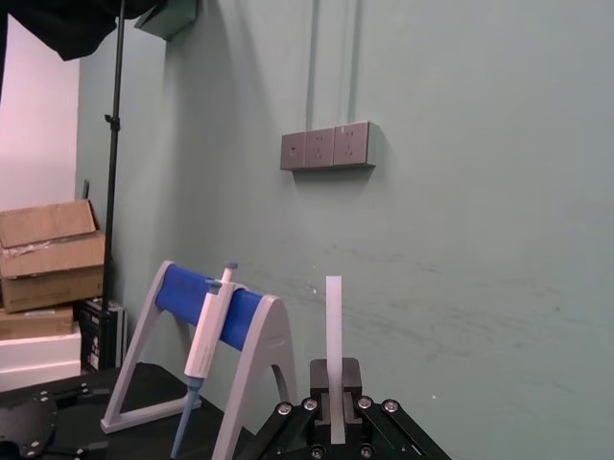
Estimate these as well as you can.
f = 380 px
dist the spot at pixel (247, 38) to the spot at pixel (215, 373) in inches? Round it.
Answer:
40 in
Let me know the depth of the spot at pixel (71, 375). In inches, please. Round it.
Answer:
62 in
what is distance of the spot at pixel (483, 180) to the camera
In inches, please. Round it.
Answer:
25 in
Depth of the spot at pixel (247, 38) from the viewer in inches? Round it.
Answer:
44 in
is the spot at pixel (86, 362) more distant from the lens than the spot at pixel (215, 373)
Return a boolean.
Answer:
true
Find out if the spot at pixel (488, 268) is farther than 37 in from the camera
Return a boolean.
Answer:
false
Guess how far the spot at pixel (114, 138) is from the lens. In inches, please. Round it.
Answer:
43 in
